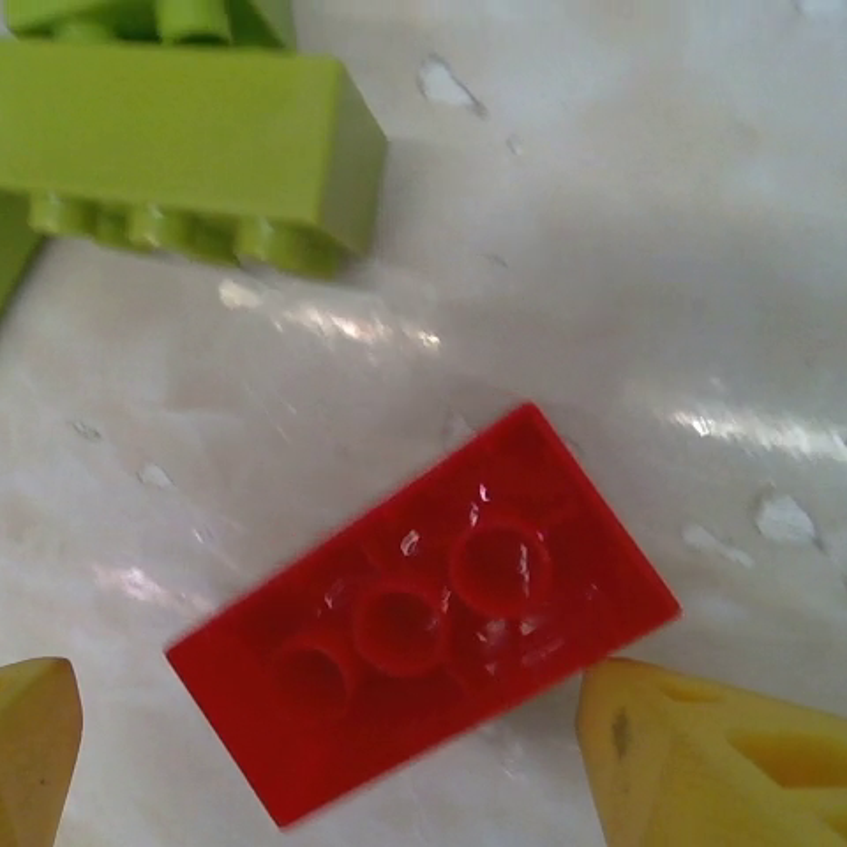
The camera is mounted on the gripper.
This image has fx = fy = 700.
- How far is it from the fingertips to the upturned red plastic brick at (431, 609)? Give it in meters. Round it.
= 0.02
